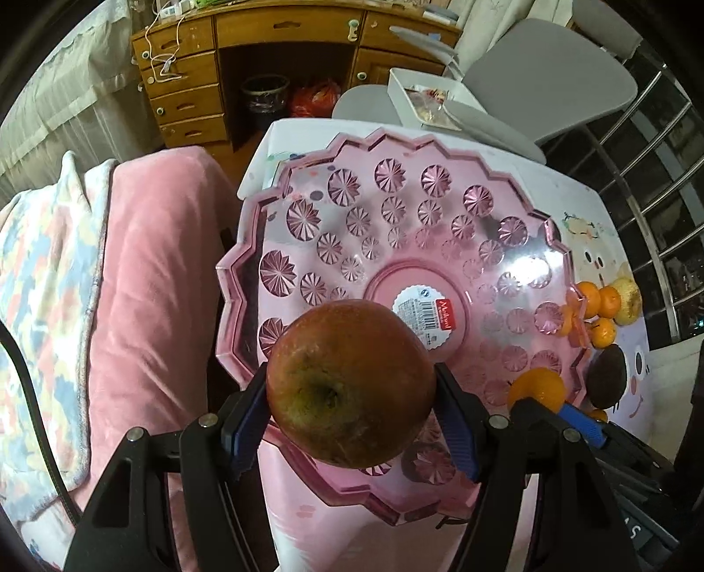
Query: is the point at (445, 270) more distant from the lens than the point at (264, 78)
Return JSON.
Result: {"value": false}
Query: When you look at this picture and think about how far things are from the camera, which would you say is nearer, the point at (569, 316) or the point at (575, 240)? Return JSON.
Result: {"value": "point at (569, 316)"}
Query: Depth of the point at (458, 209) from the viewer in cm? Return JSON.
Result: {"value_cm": 22.6}
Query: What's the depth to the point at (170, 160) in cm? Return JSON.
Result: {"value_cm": 37.9}
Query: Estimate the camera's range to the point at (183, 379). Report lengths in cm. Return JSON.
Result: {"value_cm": 35.2}
